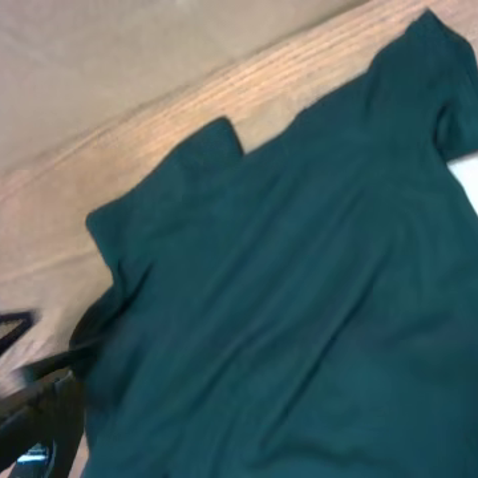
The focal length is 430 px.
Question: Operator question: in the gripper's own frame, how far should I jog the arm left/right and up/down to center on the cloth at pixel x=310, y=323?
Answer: 22 millimetres to the right and 163 millimetres down.

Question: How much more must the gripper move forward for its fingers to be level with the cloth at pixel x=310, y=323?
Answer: 253 millimetres.

